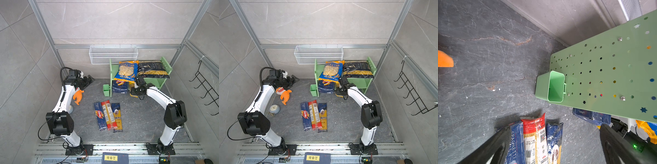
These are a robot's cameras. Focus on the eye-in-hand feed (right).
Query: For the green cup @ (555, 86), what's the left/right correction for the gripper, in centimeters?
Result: 0.2 right
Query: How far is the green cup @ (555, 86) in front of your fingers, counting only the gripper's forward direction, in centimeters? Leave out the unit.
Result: 23.3
